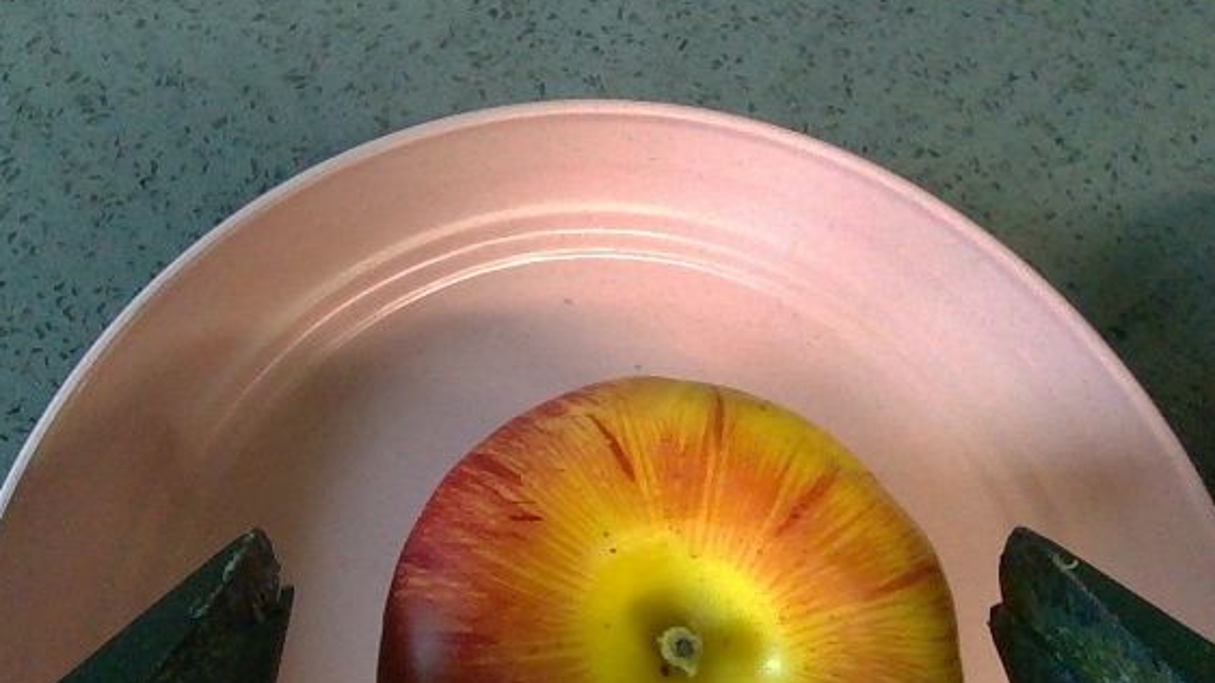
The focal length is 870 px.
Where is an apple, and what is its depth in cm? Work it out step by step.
Pixel: (669, 645)
Edges: (383, 622), (954, 622)
Apparent size = 954 − 383 = 571 px
Actual size ≈ 6.3 cm
Depth = focal length × actual size ÷ apparent size = 870 × 6.3 ÷ 571 = 9.6 cm
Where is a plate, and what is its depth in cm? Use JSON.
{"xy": [472, 266], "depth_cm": 16.8}
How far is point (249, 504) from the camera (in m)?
0.153
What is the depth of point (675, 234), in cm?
17.1
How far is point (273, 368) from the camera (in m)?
0.156
